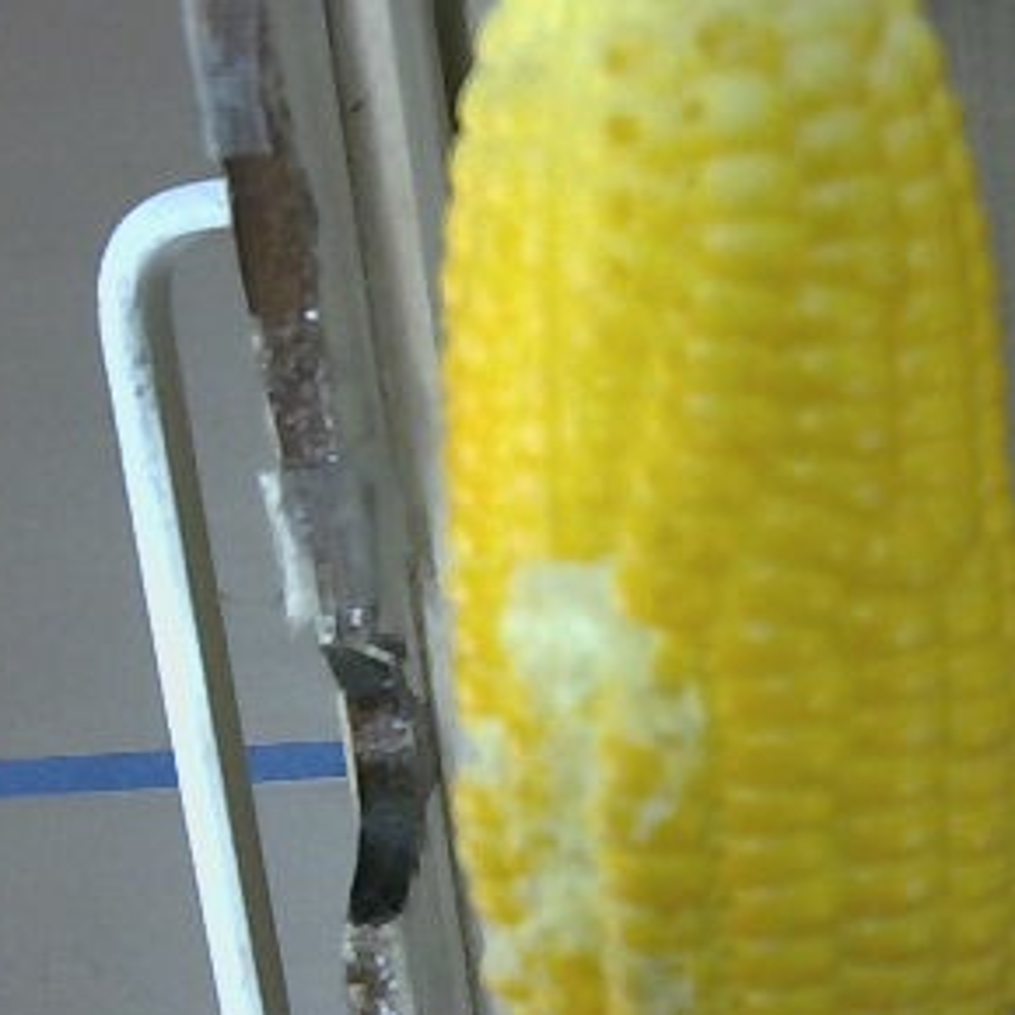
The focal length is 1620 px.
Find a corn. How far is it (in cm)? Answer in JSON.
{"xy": [754, 785], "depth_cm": 11.4}
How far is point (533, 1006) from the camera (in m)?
0.125
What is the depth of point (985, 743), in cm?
12.0
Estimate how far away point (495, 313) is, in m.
0.116
